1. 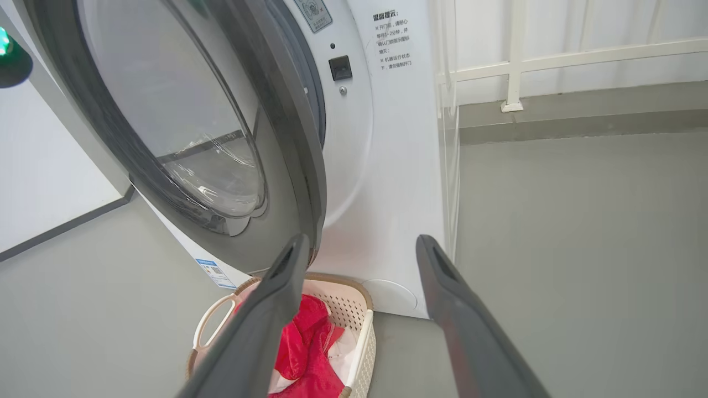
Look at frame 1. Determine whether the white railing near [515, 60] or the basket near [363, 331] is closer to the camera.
basket

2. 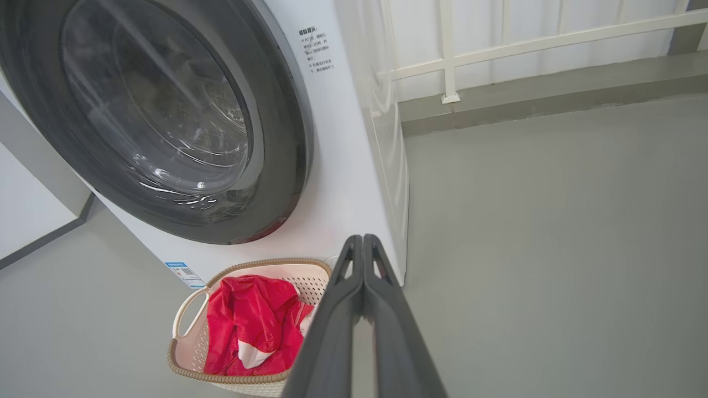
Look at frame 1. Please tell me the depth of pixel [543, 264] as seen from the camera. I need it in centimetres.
59.9

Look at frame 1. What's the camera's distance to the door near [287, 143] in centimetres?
20.7

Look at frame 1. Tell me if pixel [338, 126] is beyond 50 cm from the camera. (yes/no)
No.

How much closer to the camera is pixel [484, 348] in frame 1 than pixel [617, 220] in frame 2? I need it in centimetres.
55.4

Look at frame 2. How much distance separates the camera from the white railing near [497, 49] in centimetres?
111.9

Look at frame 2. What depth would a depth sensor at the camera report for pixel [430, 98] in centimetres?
133.1

